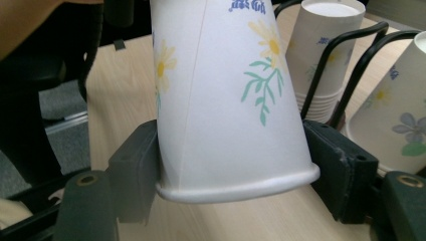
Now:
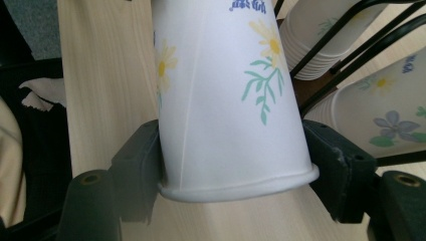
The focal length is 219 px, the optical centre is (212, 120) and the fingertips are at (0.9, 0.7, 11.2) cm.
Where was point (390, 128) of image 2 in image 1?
[412, 130]
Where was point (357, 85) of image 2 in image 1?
[361, 108]
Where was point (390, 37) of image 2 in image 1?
[364, 58]
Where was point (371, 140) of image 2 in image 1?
[402, 151]
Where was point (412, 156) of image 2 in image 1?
out of view
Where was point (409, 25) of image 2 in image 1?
[375, 45]
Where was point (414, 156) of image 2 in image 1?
out of view
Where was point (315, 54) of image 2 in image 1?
[312, 98]
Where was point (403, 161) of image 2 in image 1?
out of view
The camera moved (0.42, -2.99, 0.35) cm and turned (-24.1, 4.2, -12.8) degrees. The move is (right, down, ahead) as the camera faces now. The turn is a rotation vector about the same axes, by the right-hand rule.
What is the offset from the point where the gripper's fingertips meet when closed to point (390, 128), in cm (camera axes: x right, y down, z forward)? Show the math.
Match in image 1: (412, 130)
Lens distortion: small
Corrected for the turn = (412, 130) rotated by (24.1, -4.2, 12.8) degrees = (393, 80)
Shift in y = 80 − 128 = -48 px
Pixels from centre = 80 − 120 = -40 px
Depth = (focal length × move down − pixels from centre × move ahead) ÷ shift = (219 × (-2.99) − (-40) × 0.35) ÷ (-48) = (-654.81 − (-14)) ÷ (-48) = -640.81 ÷ (-48) = 13.4 cm
Right of the camera = (x − centre x) × depth ÷ focal length = (390 − 212) × 13.4 ÷ 219 = 10.9 cm
Down from the camera = (y − centre y) × depth ÷ focal length = (128 − 120) × 13.4 ÷ 219 = 0.5 cm
From the fingertips = (right, down, depth) − fingertips = (10.9, 0.5, 13.4) − (0.9, 0.7, 11.2) = (10.0, -0.2, 2.2) cm
Would the fingertips close on that exact spot? no
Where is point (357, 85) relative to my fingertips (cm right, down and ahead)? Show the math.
Match in image 1: (361, 108)
Lens distortion: small
Corrected for the turn = (361, 108) rotated by (24.1, -4.2, 12.8) degrees = (359, 46)
Shift in y = 46 − 85 = -39 px
Pixels from centre = 46 − 120 = -74 px
Depth = (focal length × move down − pixels from centre × move ahead) ÷ shift = (219 × (-2.99) − (-74) × 0.35) ÷ (-39) = (-654.81 − (-25.9)) ÷ (-39) = -628.91 ÷ (-39) = 16.1 cm
Right of the camera = (x − centre x) × depth ÷ focal length = (357 − 212) × 16.1 ÷ 219 = 10.7 cm
Down from the camera = (y − centre y) × depth ÷ focal length = (85 − 120) × 16.1 ÷ 219 = -2.6 cm
From the fingertips = (right, down, depth) − fingertips = (10.7, -2.6, 16.1) − (0.9, 0.7, 11.2) = (9.8, -3.3, 4.9) cm
Would the fingertips close on that exact spot? no
